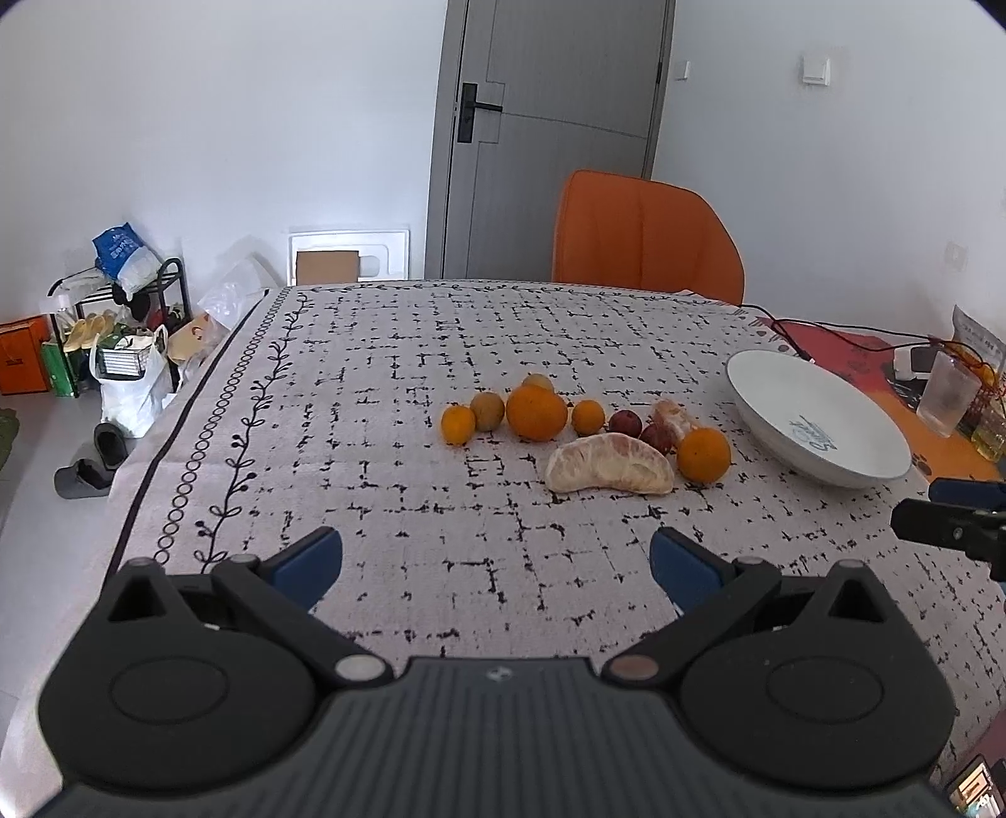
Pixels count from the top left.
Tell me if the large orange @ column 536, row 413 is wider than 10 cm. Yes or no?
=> no
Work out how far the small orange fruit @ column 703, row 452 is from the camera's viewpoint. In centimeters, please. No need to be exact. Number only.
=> 30
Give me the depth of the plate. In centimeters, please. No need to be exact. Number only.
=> 39
